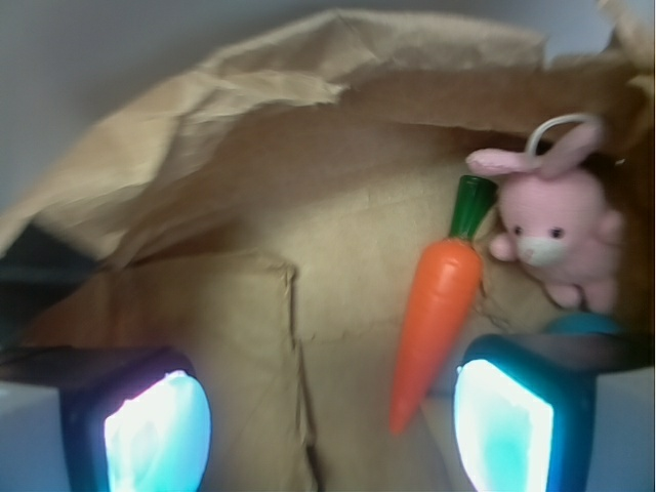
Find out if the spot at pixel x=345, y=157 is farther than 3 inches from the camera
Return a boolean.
True
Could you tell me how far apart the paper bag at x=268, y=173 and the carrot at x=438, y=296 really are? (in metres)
The distance is about 0.097 metres.
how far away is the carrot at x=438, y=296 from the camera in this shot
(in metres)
0.153 metres, roughly.
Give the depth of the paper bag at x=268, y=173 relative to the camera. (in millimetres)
The camera is 160 millimetres from the paper bag at x=268, y=173.
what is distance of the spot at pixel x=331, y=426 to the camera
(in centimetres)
Estimated at 16.8 centimetres.
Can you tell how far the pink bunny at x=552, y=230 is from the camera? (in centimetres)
About 12.1 centimetres.
